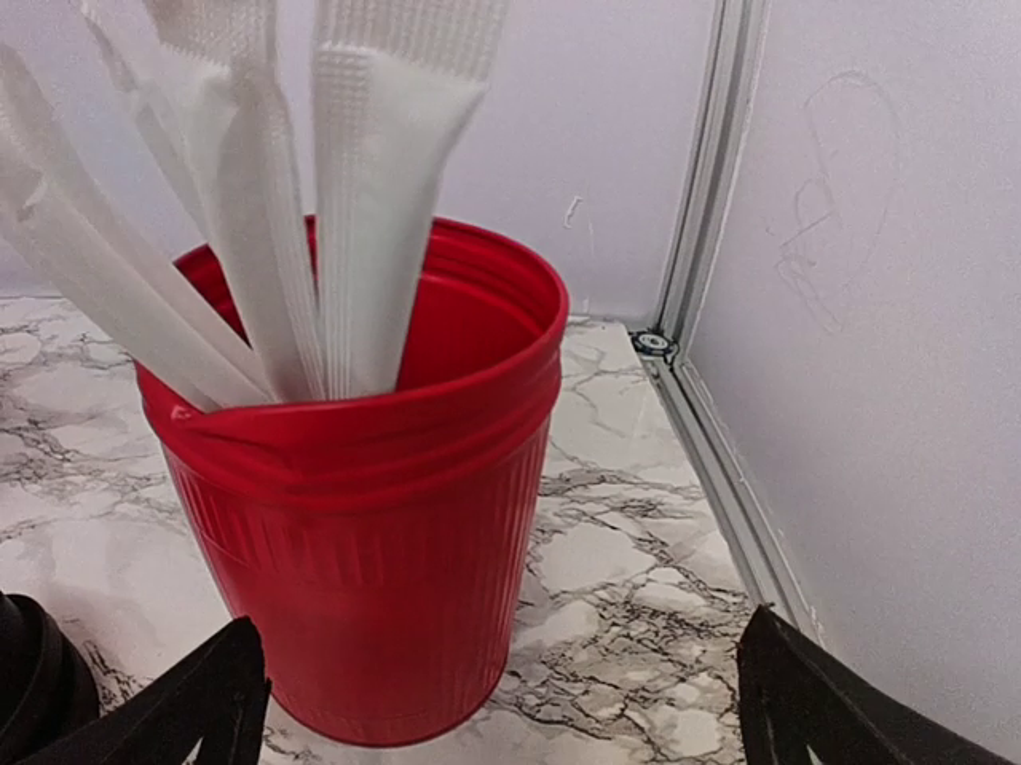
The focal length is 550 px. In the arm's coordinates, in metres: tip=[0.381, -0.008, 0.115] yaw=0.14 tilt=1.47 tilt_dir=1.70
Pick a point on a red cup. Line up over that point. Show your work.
Red cup: pixel (362, 525)
Going straight down, the gripper lands: below the picture
Offset right in the picture ~ -0.027 m
Offset up in the picture ~ 0.016 m
Picture right, in the arm's axes = (cos(yaw), sin(yaw)) = (cos(0.14), sin(0.14)) = (0.990, 0.140)
Picture up, in the arm's axes = (-sin(yaw), cos(yaw)) = (-0.140, 0.990)
Move = offset right * picture right + offset up * picture up = -0.027 * (0.990, 0.140) + 0.016 * (-0.140, 0.990) = (-0.029, 0.012) m
Goal = tip + move = (0.381, -0.008) + (-0.029, 0.012) = (0.352, 0.004) m
Distance to move = sqrt((-0.029)**2 + 0.012**2) = 0.031 m
Lined up before moving (within 0.02 m)? 0.031 >= 0.02, so no
